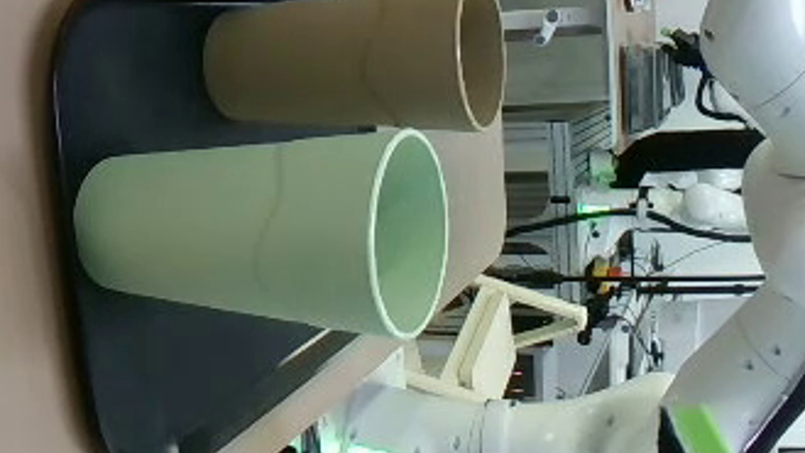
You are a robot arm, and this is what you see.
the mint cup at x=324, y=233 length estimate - 16.4 centimeters
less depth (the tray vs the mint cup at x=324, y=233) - the mint cup
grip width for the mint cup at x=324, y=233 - 6.7 centimeters
